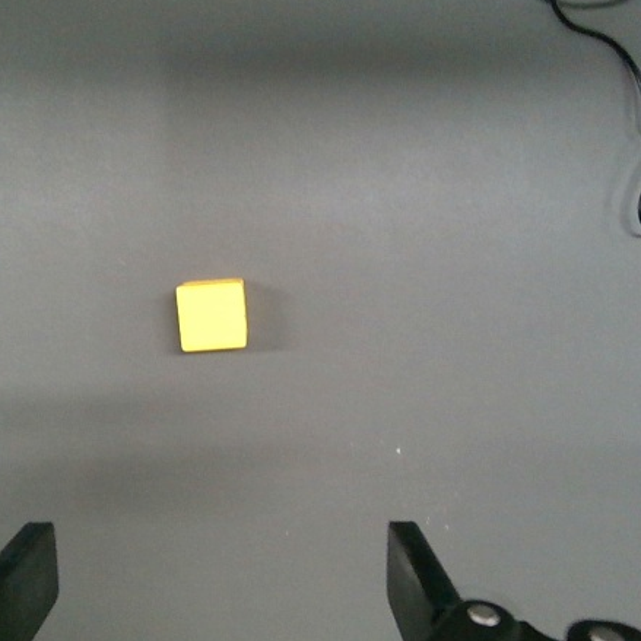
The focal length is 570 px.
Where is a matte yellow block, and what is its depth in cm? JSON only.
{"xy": [212, 307], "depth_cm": 42.5}
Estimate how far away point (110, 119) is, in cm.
45.4
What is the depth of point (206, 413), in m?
0.495
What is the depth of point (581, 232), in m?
0.466
